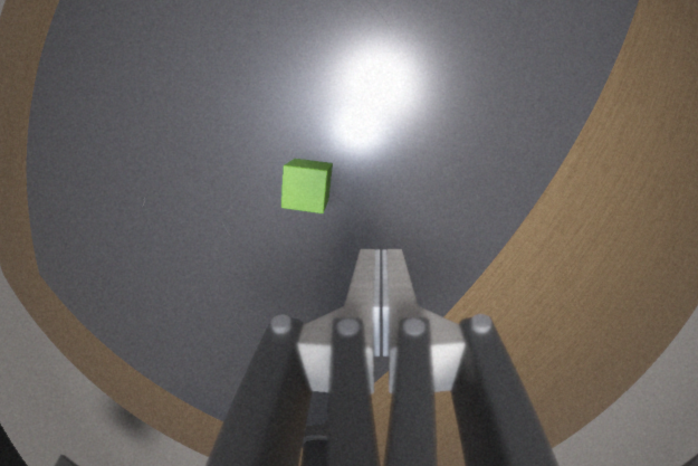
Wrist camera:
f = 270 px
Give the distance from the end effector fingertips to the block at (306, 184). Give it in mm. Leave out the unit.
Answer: 77
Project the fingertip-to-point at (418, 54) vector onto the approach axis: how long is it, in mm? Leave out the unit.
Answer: 91
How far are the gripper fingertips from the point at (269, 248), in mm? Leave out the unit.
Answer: 126
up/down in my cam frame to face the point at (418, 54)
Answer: up
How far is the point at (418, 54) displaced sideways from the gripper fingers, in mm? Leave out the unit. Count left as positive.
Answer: -23
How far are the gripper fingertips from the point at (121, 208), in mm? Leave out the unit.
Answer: 255
